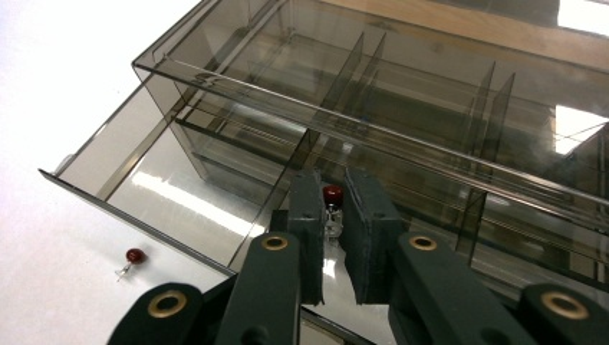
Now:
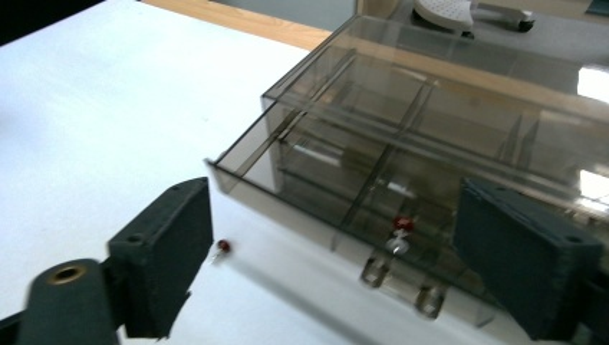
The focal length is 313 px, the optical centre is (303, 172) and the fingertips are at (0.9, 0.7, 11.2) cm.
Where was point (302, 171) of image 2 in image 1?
[225, 158]
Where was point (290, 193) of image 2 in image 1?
[220, 181]
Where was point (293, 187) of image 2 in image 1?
[220, 175]
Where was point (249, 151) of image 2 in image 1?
[123, 150]
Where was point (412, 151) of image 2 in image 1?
[337, 137]
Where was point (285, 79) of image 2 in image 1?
[164, 40]
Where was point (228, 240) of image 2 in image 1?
[140, 249]
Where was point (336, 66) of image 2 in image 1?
[259, 13]
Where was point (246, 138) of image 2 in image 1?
[107, 133]
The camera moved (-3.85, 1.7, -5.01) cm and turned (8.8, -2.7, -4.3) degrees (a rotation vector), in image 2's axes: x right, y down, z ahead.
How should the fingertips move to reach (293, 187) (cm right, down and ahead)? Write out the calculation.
Match in image 1: (220, 175)
Lens distortion: small
With the camera's turn undone = (220, 175) rotated by (-8.8, 2.7, 4.3) degrees = (233, 217)
Parallax in x = 233 - 293 = -60 px
Pixels from centre = 233 - 303 = -70 px
Depth = (focal length * move right - pixels from centre * move ahead) / parallax = (313 * (-3.85) - (-70) * (-5.01)) / (-60) = (-1205.05 - 350.7) / (-60) = -1555.75 / (-60) = 25.9 cm
Right of the camera = (x - centre x) * depth / focal length = (293 - 303) * 25.9 / 313 = -0.8 cm
Down from the camera = (y - centre y) * depth / focal length = (187 - 172) * 25.9 / 313 = 1.2 cm
Offset = (right, down, depth) - fingertips = (-0.8, 1.2, 25.9) - (0.9, 0.7, 11.2) = (-1.7, 0.5, 14.7) cm
Would the fingertips close on that exact spot? no
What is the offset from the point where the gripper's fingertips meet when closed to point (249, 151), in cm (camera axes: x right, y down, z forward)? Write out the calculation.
Match in image 1: (123, 150)
Lens distortion: small
With the camera's turn undone = (123, 150) rotated by (-8.8, 2.7, 4.3) degrees = (143, 186)
Parallax in x = 143 - 249 = -106 px
Pixels from centre = 143 - 303 = -160 px
Depth = (focal length * move right - pixels from centre * move ahead) / parallax = (313 * (-3.85) - (-160) * (-5.01)) / (-106) = (-1205.05 - 801.6) / (-106) = -2006.65 / (-106) = 18.9 cm
Right of the camera = (x - centre x) * depth / focal length = (249 - 303) * 18.9 / 313 = -3.3 cm
Down from the camera = (y - centre y) * depth / focal length = (151 - 172) * 18.9 / 313 = -1.3 cm
Offset = (right, down, depth) - fingertips = (-3.3, -1.3, 18.9) - (0.9, 0.7, 11.2) = (-4.2, -2.0, 7.7) cm
Would the fingertips close on that exact spot? no
